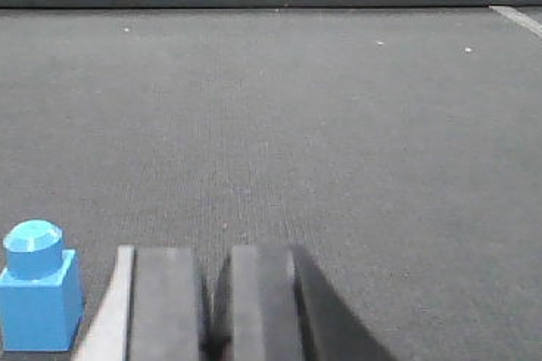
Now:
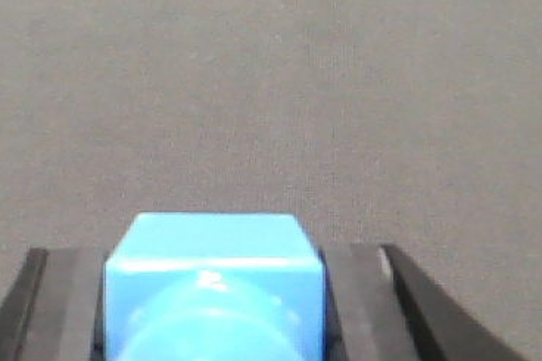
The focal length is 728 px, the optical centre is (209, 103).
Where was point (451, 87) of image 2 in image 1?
[334, 98]
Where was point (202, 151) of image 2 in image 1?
[86, 145]
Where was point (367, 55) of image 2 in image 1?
[253, 84]
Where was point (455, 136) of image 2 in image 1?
[341, 125]
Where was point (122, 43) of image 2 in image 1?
[8, 87]
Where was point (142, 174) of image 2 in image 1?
[19, 163]
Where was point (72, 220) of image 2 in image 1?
out of view
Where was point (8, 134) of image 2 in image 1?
out of view
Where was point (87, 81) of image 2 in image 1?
out of view
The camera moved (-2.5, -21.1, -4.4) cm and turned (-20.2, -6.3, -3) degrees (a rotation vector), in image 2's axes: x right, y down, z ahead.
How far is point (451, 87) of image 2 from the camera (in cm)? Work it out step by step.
Same point in image 1: (334, 98)
Lens distortion: small
Corrected for the turn = (334, 98) rotated by (20.2, 6.3, 3) degrees = (438, -165)
Parallax in y = -165 - 87 = -252 px
Pixels from centre = -165 - 103 = -268 px
Depth = (focal length * move down - pixels from centre * move ahead) / parallax = (728 * (-21.1) - (-268) * (-4.4)) / (-252) = (-15360.8 - 1179.2) / (-252) = -16540 / (-252) = 65.6 cm
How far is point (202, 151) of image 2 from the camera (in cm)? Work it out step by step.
Same point in image 1: (86, 145)
Lens distortion: small
Corrected for the turn = (86, 145) rotated by (20.2, 6.3, 3) degrees = (169, -122)
Parallax in y = -122 - 151 = -273 px
Pixels from centre = -122 - 103 = -225 px
Depth = (focal length * move down - pixels from centre * move ahead) / parallax = (728 * (-21.1) - (-225) * (-4.4)) / (-273) = (-15360.8 - 990) / (-273) = -16350.8 / (-273) = 59.9 cm
